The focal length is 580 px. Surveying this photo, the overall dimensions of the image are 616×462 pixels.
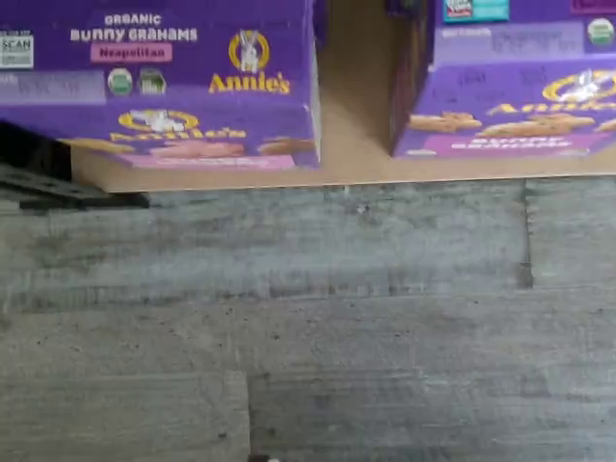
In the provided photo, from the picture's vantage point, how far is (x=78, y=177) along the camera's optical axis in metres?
0.432

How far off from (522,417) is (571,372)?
54 millimetres

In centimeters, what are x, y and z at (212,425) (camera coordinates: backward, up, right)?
(-49.0, -15.5, -8.7)

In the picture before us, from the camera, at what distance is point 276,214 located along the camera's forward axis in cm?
49.7

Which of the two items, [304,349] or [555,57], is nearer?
[555,57]

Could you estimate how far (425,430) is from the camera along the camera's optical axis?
18.86 inches

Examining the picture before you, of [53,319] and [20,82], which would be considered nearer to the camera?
[20,82]

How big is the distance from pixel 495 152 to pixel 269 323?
22.9 cm

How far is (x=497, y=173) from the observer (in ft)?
1.387

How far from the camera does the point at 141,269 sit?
500 millimetres

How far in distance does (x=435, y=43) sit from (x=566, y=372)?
34.9 cm

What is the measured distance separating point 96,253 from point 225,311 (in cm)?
12.3

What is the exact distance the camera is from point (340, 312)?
48.9 cm

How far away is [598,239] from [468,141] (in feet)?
0.659

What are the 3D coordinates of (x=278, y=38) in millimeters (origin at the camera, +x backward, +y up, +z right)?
(-224, 78, -14)

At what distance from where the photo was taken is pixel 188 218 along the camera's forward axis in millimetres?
501

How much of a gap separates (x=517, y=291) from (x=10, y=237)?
436 millimetres

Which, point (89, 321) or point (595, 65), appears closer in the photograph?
point (595, 65)

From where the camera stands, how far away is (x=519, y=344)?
1.572ft

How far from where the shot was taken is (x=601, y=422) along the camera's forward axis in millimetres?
472

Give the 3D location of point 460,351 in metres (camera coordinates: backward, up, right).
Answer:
(-0.481, -0.091, 0.119)
